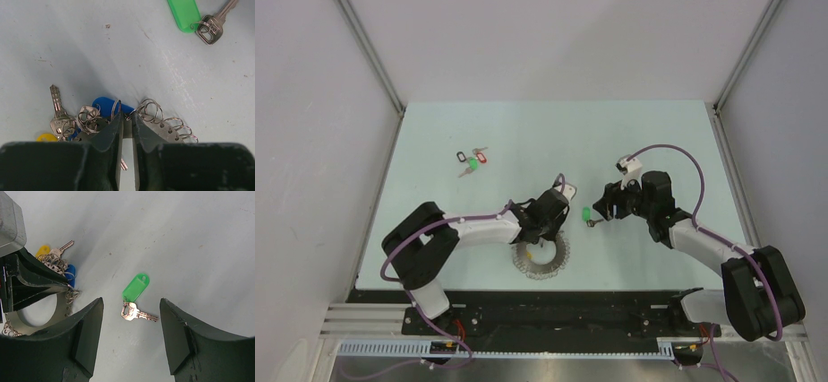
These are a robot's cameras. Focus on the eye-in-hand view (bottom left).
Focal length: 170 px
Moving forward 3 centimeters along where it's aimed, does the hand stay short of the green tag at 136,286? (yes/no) yes
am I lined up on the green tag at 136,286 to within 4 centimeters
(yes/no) no
